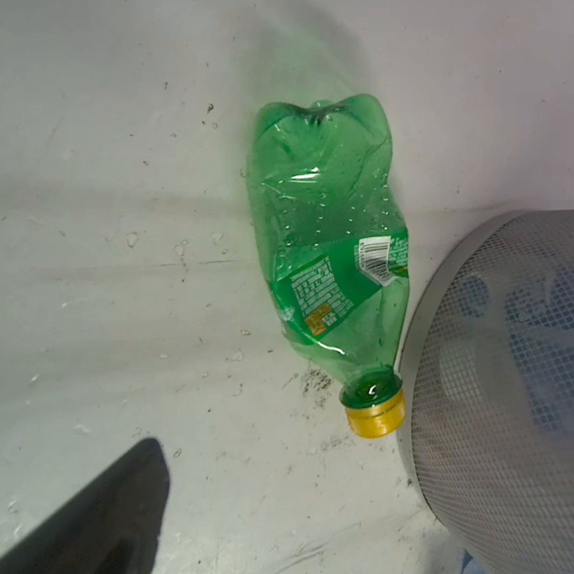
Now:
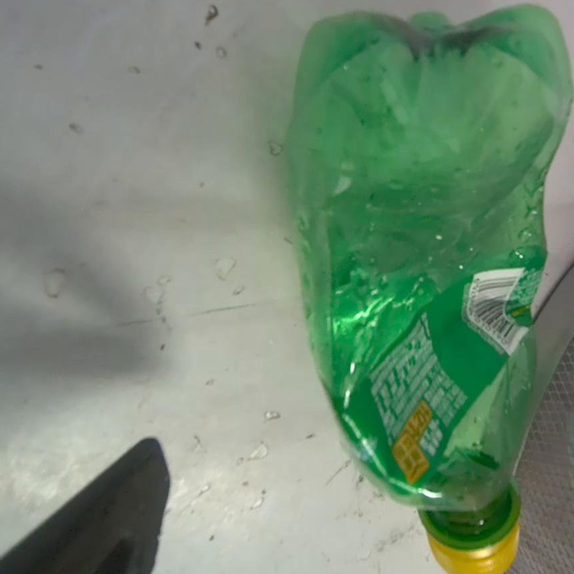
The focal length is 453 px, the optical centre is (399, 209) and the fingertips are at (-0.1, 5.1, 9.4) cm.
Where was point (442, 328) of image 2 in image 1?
[343, 272]
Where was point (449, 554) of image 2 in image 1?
[354, 416]
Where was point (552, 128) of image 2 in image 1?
[374, 150]
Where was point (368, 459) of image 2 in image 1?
[289, 320]
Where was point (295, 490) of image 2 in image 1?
[261, 387]
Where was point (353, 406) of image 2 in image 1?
[279, 289]
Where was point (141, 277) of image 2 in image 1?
[173, 240]
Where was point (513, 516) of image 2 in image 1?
[395, 391]
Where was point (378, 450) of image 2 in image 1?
[295, 315]
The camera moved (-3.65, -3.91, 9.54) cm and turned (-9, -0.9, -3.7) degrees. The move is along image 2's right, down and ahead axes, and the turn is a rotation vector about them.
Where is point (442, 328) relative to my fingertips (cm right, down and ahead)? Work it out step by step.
In image 1: (343, 272)
Lens distortion: small
Without the rotation = (343, 272) rotated by (9, 0.9, 3.7) degrees = (349, 197)
Parallax in y = 197 − 328 = -131 px
Pixels from centre = 197 − 209 = -12 px
Depth = (focal length × move down − pixels from centre × move ahead) ÷ parallax = (453 × (-3.91) − (-12) × 9.54) ÷ (-131) = (-1771.23 − (-114.48)) ÷ (-131) = -1656.75 ÷ (-131) = 12.6 cm
Right of the camera ≈ 1.2 cm
Down from the camera ≈ 3.1 cm
From the fingertips = (right, down, depth) − fingertips = (1.2, 3.1, 12.6) − (-0.1, 5.1, 9.4) = (1.3, -2.0, 3.2) cm
Between the fingers? no
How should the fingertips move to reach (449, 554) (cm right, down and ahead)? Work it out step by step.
In image 1: (354, 416)
Lens distortion: small
Without the rotation = (354, 416) rotated by (9, 0.9, 3.7) degrees = (353, 332)
Parallax in y = 332 − 554 = -222 px
Pixels from centre = 332 − 209 = 123 px
Depth = (focal length × move down − pixels from centre × move ahead) ÷ parallax = (453 × (-3.91) − 123 × 9.54) ÷ (-222) = (-1771.23 − 1173.42) ÷ (-222) = -2944.65 ÷ (-222) = 13.3 cm
Right of the camera ≈ 1.5 cm
Down from the camera ≈ 9.5 cm
From the fingertips = (right, down, depth) − fingertips = (1.5, 9.5, 13.3) − (-0.1, 5.1, 9.4) = (1.6, 4.4, 3.9) cm
Between the fingers? no
